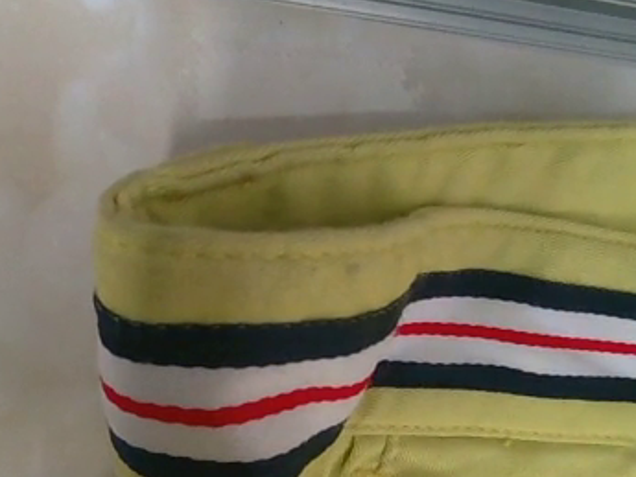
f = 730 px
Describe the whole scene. A yellow-green piece of clothing with a dark navy, white and red striped band lies on a pale, mottled surface. Its top edge is folded round at the left, leaving a narrow opening. A grey strip runs along the top right of the view.
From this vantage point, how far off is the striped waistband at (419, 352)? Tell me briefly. Looks like 11 centimetres.
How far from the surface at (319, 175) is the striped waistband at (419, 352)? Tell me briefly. roughly 3 centimetres
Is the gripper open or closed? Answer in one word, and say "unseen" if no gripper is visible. Unseen
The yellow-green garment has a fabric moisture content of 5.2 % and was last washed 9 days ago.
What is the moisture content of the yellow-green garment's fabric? The garment's fabric has a moisture content of 5.2 %.
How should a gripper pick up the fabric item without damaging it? Pinch the folded edge gently
